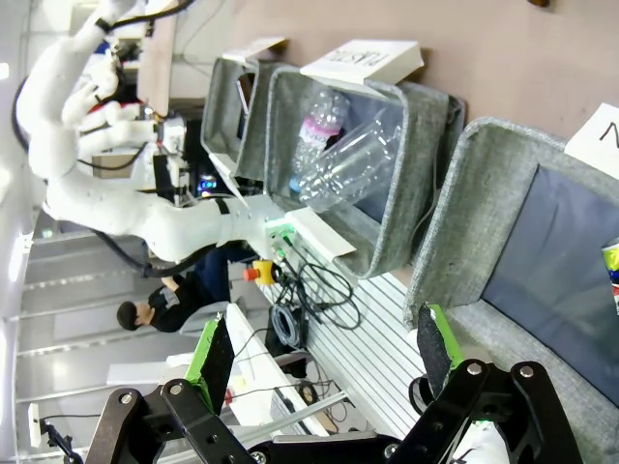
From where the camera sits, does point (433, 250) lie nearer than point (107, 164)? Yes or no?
yes
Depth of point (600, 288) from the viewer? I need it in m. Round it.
0.25 m
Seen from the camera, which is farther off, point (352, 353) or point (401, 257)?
point (352, 353)
